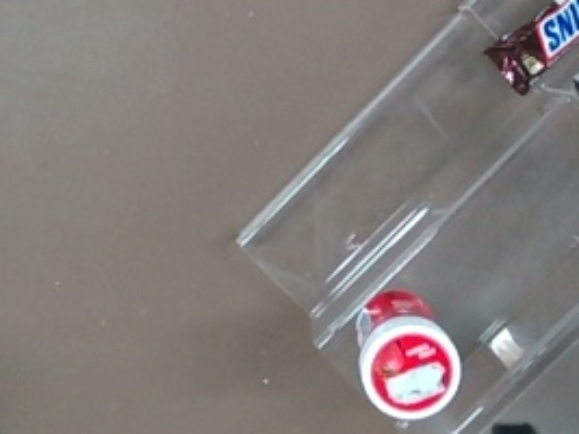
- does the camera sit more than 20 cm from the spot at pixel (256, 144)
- Yes
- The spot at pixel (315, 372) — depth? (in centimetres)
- About 64.5 cm
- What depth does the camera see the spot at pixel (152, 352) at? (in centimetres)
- About 64.3 cm
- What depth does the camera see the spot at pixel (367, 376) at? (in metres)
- About 0.424 m
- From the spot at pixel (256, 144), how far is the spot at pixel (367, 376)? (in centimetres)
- About 24.2 cm
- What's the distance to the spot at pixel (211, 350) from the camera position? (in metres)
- About 0.641 m
